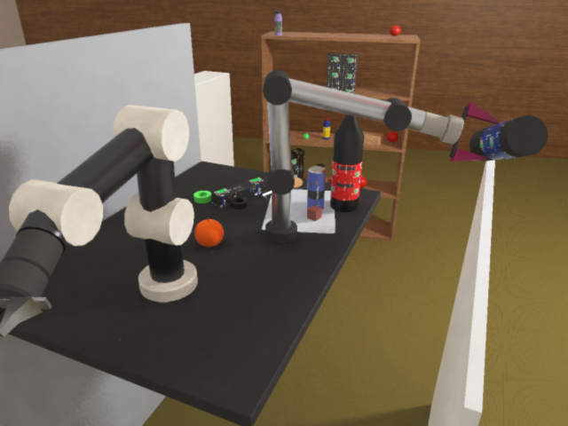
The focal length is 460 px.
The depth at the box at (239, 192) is 1.46 meters.
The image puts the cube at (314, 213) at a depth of 1.34 meters.
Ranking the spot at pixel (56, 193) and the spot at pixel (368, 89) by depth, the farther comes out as the spot at pixel (368, 89).
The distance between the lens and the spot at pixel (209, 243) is 1.19 meters.
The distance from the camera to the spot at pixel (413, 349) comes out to 2.14 meters.
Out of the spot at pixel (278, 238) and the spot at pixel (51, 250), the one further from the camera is the spot at pixel (278, 238).
